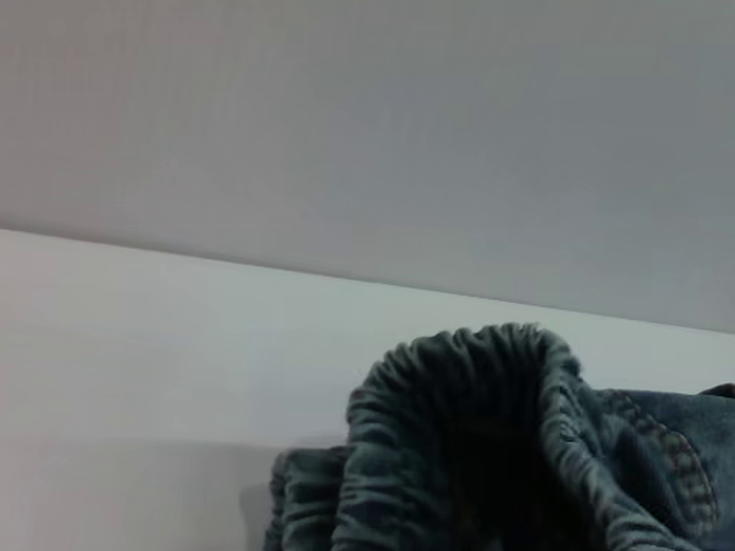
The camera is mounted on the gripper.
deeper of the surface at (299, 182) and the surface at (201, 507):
the surface at (299, 182)
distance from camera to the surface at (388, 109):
0.328 m
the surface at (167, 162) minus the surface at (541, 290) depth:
-0.091 m
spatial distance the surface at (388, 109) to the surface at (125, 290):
0.117 m
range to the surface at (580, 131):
0.357 m
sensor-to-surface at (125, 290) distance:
0.319 m
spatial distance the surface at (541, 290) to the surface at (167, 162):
0.185 m
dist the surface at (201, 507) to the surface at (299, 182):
0.136 m
